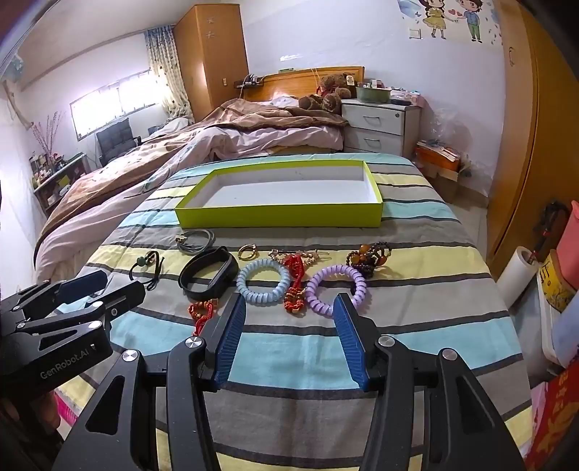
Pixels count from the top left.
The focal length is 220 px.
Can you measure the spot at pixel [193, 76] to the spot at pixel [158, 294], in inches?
About 111.1 in apart.
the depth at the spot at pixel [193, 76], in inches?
Roughly 75.1 in from the viewpoint.
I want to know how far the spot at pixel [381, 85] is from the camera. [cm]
Its depth is about 123.0 cm.
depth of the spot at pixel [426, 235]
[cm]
23.4 cm from the camera.
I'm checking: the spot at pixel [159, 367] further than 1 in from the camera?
yes
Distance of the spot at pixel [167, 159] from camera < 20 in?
no
